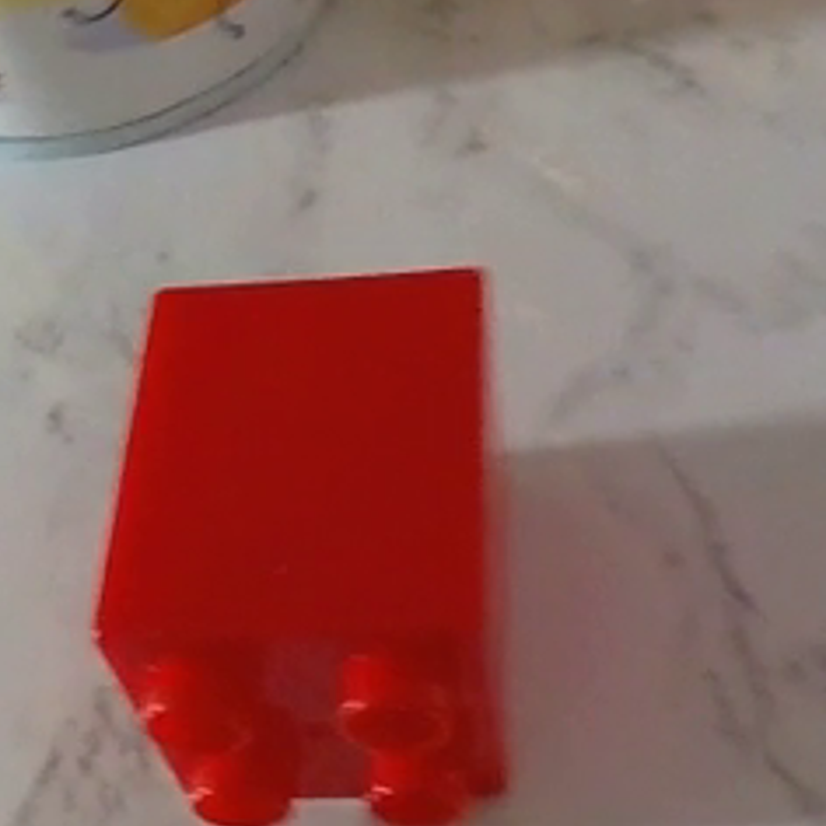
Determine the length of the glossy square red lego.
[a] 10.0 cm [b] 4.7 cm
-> [b]
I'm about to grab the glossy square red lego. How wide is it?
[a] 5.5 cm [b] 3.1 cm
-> [b]
